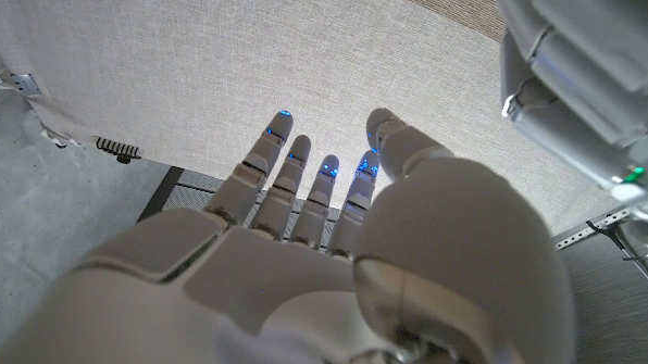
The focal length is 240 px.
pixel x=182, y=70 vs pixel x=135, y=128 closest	pixel x=182, y=70
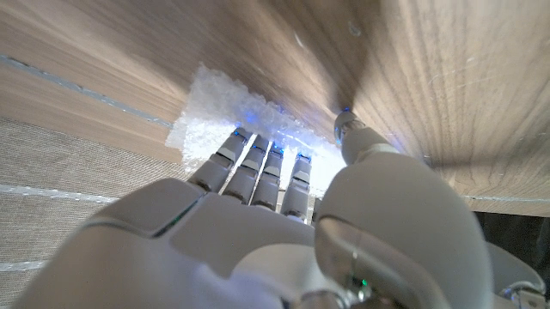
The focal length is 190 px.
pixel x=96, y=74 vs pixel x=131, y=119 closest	pixel x=96, y=74
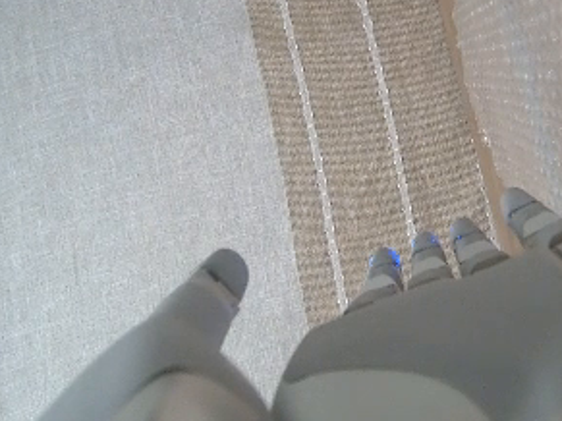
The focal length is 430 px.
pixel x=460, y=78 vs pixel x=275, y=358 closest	pixel x=460, y=78
